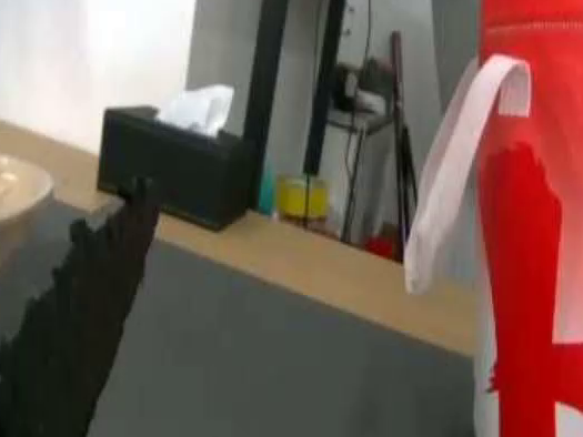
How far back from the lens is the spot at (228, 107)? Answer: From where the picture was taken, the spot at (228, 107) is about 35.1 in away.
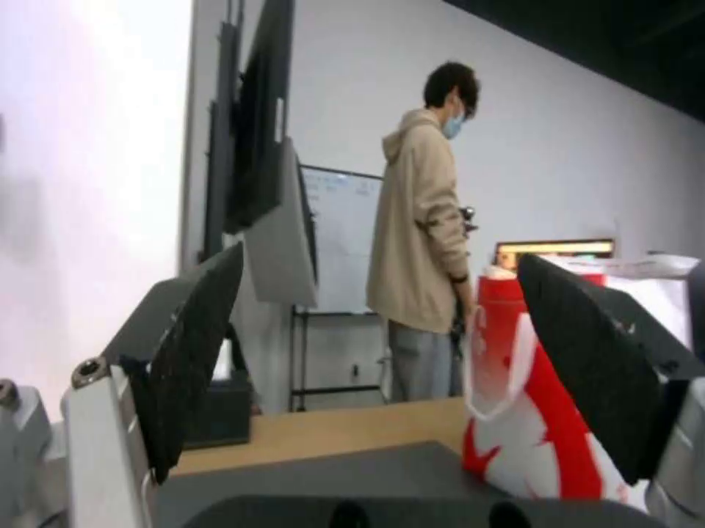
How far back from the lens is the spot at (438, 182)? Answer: From where the picture was taken, the spot at (438, 182) is about 57.2 in away.
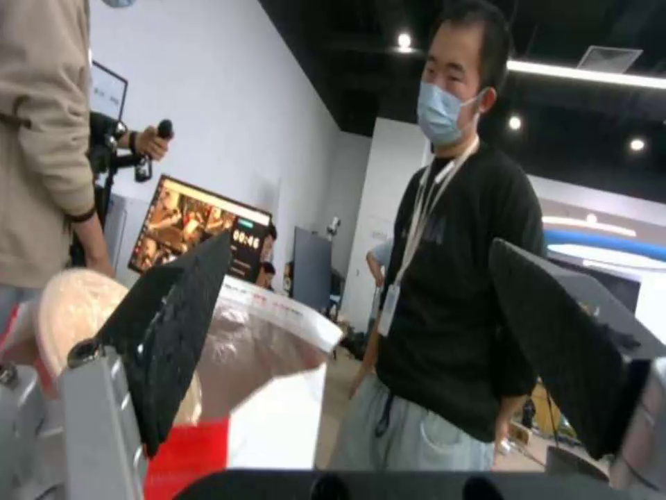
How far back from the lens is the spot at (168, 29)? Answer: From where the picture was taken, the spot at (168, 29) is about 123.6 in away.
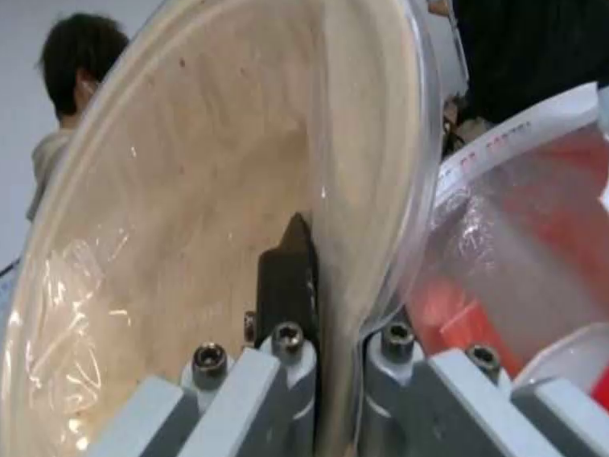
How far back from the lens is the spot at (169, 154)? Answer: From where the picture was taken, the spot at (169, 154) is about 7.9 in away.
